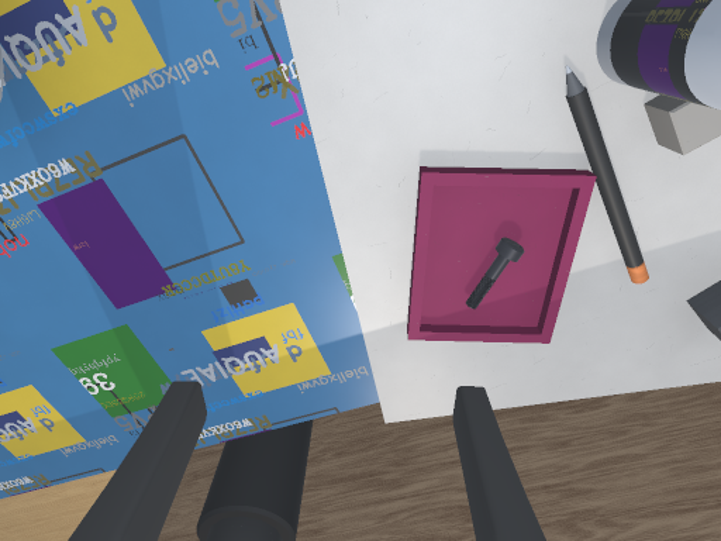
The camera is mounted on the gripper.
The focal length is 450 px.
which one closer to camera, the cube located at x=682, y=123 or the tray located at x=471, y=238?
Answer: The cube.
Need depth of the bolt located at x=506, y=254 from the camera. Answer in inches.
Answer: 10.2 inches.
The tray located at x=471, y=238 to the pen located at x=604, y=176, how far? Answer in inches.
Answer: 3.1 inches.
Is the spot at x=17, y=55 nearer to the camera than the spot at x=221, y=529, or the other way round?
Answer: The spot at x=17, y=55.
